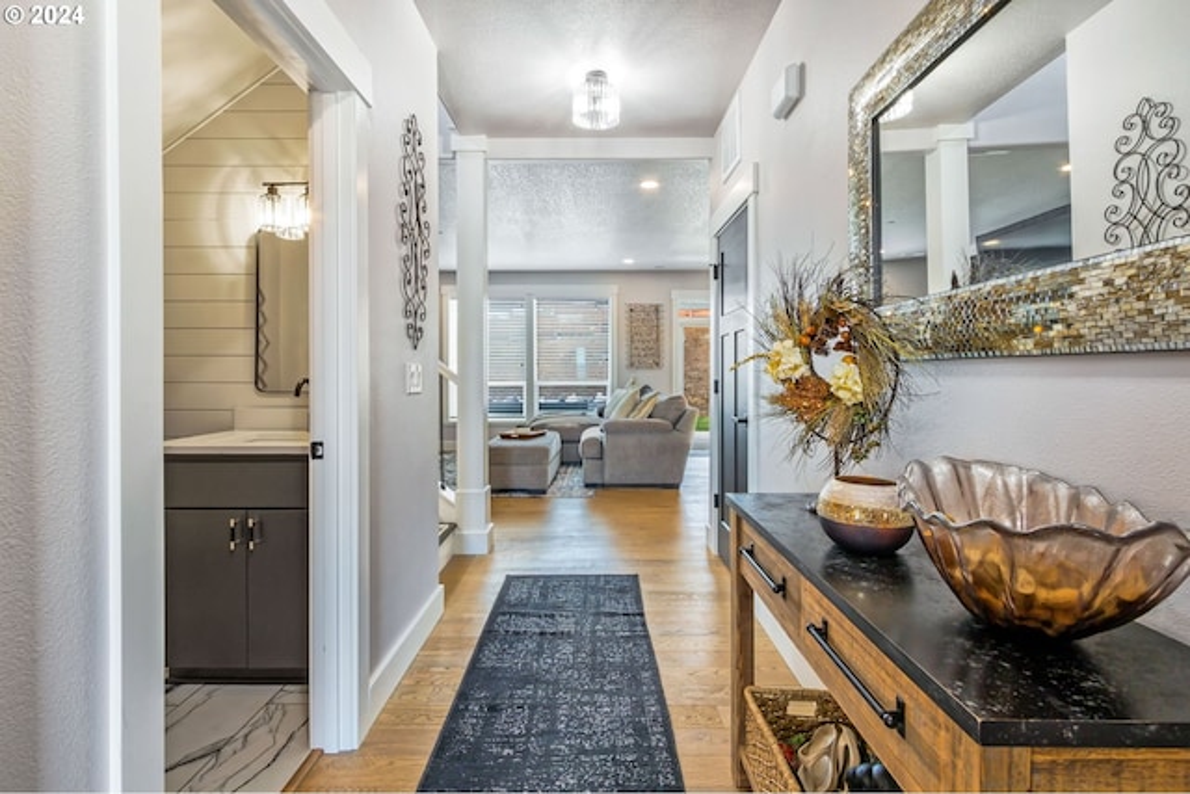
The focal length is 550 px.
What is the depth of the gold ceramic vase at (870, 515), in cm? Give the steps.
Endpoints: (816, 515), (911, 515)
Actual size ≈ 18.8 cm
Size in the image = 911 - 816 = 95 px
Distance = focal length * actual size / size in the image = 550 * 18.8 / 95 = 108.8 cm
